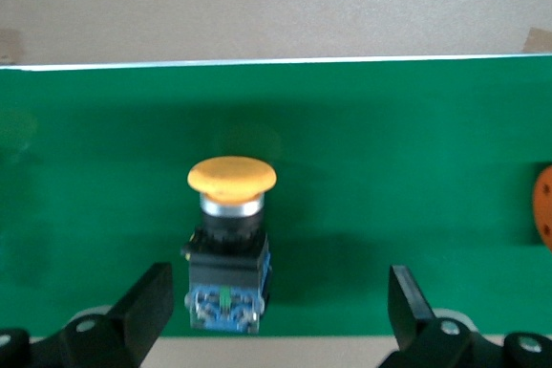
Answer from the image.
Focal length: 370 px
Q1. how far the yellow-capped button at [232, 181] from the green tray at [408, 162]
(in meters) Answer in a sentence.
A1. The Euclidean distance from the yellow-capped button at [232, 181] to the green tray at [408, 162] measures 0.083 meters.

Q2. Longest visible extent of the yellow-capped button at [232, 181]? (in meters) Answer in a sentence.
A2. The longest visible dimension of the yellow-capped button at [232, 181] is 0.039 meters.

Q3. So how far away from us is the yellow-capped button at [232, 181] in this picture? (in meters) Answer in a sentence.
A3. By my estimate, the yellow-capped button at [232, 181] is 0.165 meters from the camera.

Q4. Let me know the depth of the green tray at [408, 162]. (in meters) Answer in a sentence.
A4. The green tray at [408, 162] has a depth from the camera of 0.178 meters.

